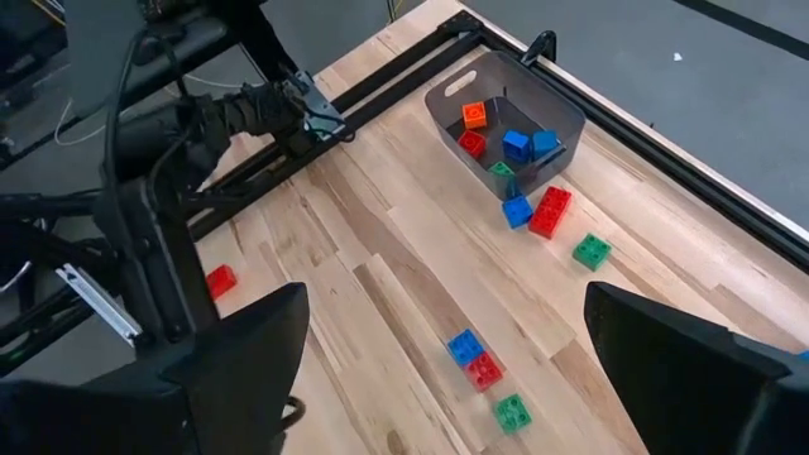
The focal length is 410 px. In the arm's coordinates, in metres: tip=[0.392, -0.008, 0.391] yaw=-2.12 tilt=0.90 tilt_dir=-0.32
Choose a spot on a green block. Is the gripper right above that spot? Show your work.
Green block: at (512, 415)
Going straight down, the gripper lands at: (522, 418)
Error right in the image: about -0.010 m
Error up in the image: about 0.002 m
Image right, in the arm's axes = (cos(yaw), sin(yaw)) = (cos(-2.12), sin(-2.12)) = (-0.522, -0.853)
Image up, in the arm's axes = (-sin(yaw), cos(yaw)) = (0.853, -0.522)
Move = error right * image right + error up * image up = -0.010 * (-0.522, -0.853) + 0.002 * (0.853, -0.522) = (0.007, 0.007) m
New position = tip + move = (0.392, -0.008) + (0.007, 0.007) = (0.399, -0.001) m
Length of the move = sqrt(0.007^2 + 0.007^2) = 0.010 m
Lined up (within 0.02 m)? 0.010 < 0.02, so yes
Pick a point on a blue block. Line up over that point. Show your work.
Blue block: at (464, 346)
Going straight down, the gripper lands at: (522, 418)
Error right in the image: about -0.056 m
Error up in the image: about 0.077 m
Image right, in the arm's axes = (cos(yaw), sin(yaw)) = (cos(-2.12), sin(-2.12)) = (-0.522, -0.853)
Image up, in the arm's axes = (-sin(yaw), cos(yaw)) = (0.853, -0.522)
Move = error right * image right + error up * image up = -0.056 * (-0.522, -0.853) + 0.077 * (0.853, -0.522) = (0.095, 0.008) m
New position = tip + move = (0.392, -0.008) + (0.095, 0.008) = (0.487, 0.000) m
Length of the move = sqrt(0.095^2 + 0.008^2) = 0.095 m
Lined up already (within 0.02 m)? 0.095 >= 0.02, so no
